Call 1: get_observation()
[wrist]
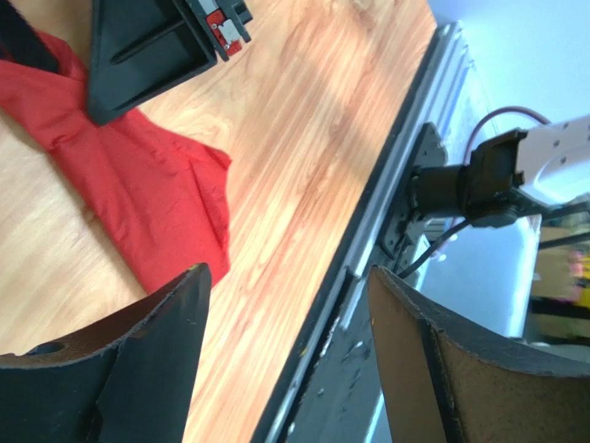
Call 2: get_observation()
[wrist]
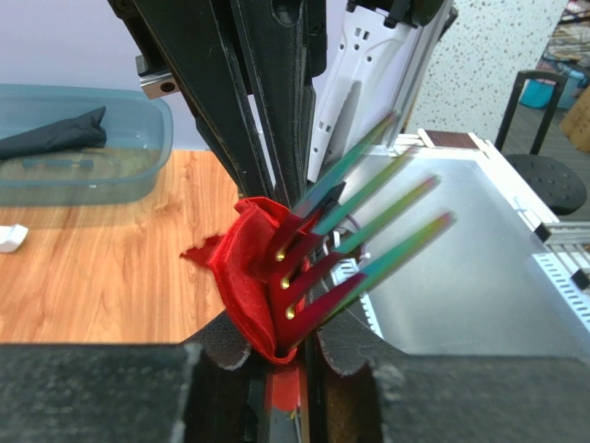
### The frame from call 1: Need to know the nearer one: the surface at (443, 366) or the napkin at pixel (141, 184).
The surface at (443, 366) is the nearer one.

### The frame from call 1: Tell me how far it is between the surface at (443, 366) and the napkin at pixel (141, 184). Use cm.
Looks like 22.1 centimetres.

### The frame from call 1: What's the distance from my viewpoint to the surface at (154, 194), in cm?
Approximately 25.7 centimetres.

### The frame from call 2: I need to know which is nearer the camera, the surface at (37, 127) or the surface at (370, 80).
Pretty sure it's the surface at (370, 80).

